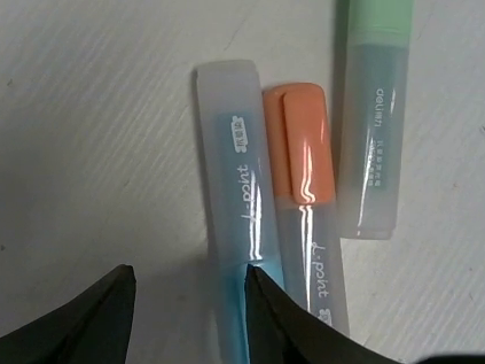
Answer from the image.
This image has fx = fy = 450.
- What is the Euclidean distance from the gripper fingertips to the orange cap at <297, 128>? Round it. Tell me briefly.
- From the fingertips, the distance to the orange cap at <297, 128> comes to 7 cm.
